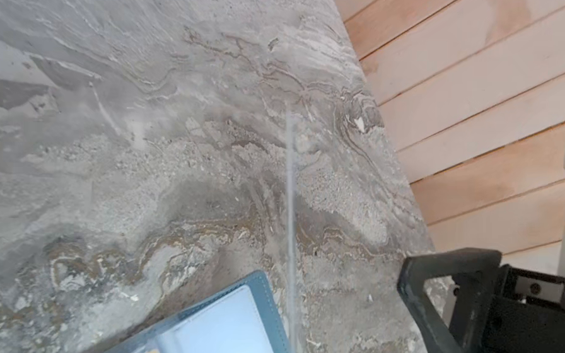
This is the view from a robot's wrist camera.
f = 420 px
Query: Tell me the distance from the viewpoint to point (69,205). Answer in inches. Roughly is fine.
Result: Close to 9 inches.
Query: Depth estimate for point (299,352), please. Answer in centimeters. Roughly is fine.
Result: Point (299,352) sits about 30 centimeters away.
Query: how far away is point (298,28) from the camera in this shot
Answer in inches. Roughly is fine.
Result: 18 inches, roughly.
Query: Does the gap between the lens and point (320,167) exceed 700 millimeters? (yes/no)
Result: No
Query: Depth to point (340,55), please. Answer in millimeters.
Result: That's 511 millimeters.
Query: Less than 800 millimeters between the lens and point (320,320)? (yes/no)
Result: Yes
